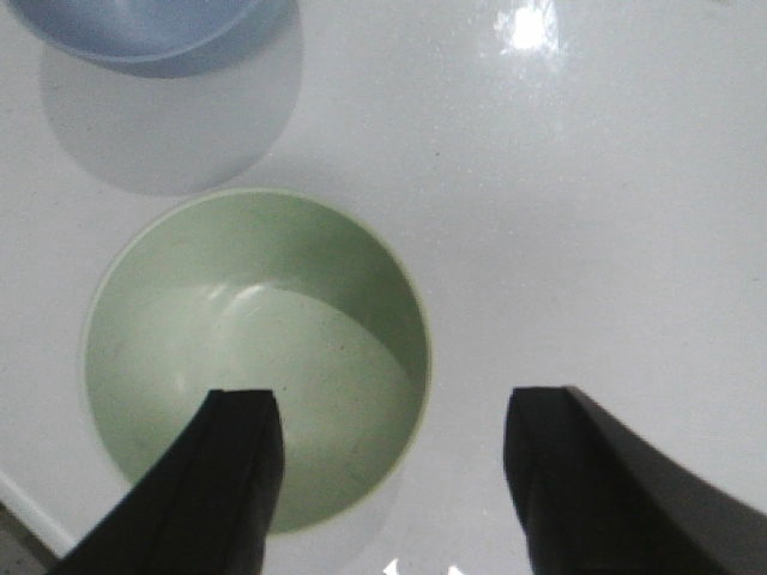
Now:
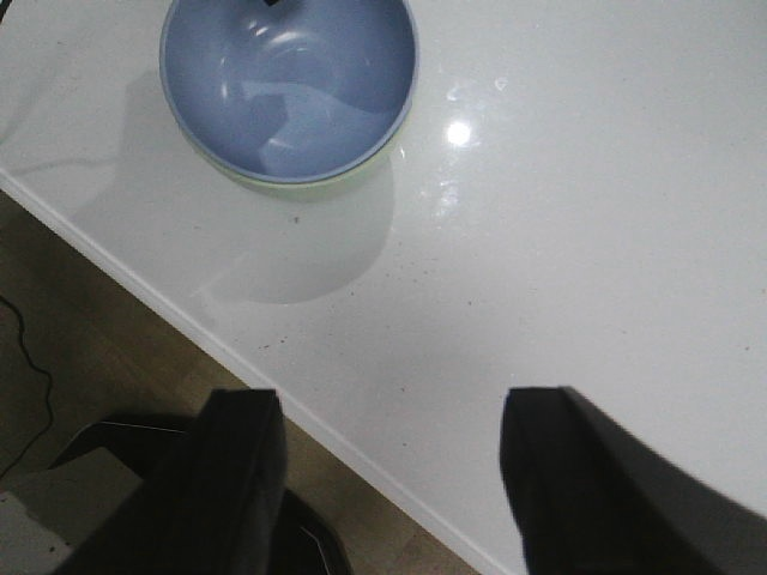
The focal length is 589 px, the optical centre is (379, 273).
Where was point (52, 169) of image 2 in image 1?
out of view
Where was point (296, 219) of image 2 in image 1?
hidden
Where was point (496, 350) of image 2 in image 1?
out of view
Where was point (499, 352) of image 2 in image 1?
out of view
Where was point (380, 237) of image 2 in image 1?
[379, 523]
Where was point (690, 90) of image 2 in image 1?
out of view
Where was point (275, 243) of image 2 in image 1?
hidden
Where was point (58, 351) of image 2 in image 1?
hidden
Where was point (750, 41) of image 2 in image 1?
out of view
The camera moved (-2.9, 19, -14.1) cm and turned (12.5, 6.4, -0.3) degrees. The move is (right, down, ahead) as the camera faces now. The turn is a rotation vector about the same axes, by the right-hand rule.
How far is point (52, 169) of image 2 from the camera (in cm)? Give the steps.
Same point in image 1: out of view, so can't triangulate
Estimated depth ≈ 38.1 cm
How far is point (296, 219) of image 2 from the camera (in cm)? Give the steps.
Same point in image 1: hidden, so can't triangulate
Estimated depth ≈ 37.8 cm
